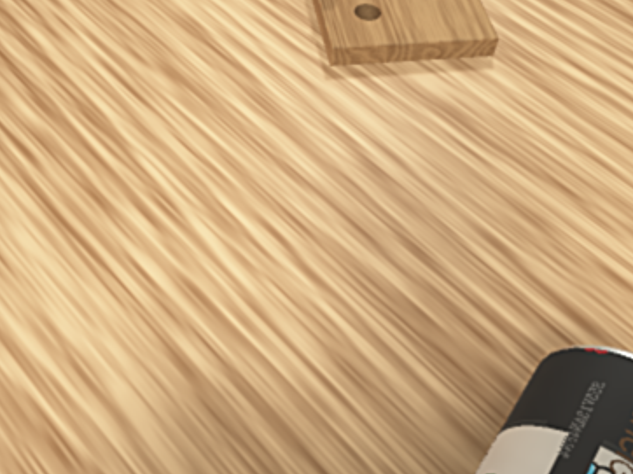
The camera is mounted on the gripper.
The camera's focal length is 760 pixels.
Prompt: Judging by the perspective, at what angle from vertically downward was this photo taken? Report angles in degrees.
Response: 36

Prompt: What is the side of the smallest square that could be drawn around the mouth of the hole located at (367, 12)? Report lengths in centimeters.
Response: 1.2

